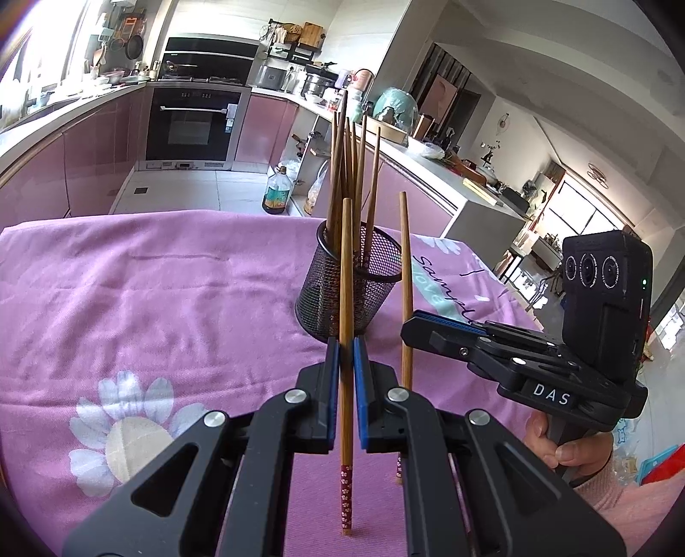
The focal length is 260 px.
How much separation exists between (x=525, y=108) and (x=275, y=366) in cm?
508.3

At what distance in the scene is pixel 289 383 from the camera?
0.665ft

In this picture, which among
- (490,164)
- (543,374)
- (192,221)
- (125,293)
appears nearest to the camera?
(543,374)

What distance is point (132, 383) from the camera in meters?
0.140

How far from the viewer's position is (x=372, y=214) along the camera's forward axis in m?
0.251

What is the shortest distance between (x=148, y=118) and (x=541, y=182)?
7140 mm

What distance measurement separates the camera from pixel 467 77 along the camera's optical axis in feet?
9.474

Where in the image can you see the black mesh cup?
(319, 293)

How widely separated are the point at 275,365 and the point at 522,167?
630.7 centimetres

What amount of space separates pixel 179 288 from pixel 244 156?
223.4 centimetres

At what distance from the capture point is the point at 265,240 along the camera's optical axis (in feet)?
1.071

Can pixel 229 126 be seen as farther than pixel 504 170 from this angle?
No

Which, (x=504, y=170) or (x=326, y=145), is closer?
(x=326, y=145)

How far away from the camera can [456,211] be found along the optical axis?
28.32 inches

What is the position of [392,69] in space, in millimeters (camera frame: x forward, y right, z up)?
(1377, 325, 1417)

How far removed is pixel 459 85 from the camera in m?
2.959

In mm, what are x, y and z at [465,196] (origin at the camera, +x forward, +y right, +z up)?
(715, 365, 242)

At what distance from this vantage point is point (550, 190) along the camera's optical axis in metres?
4.553
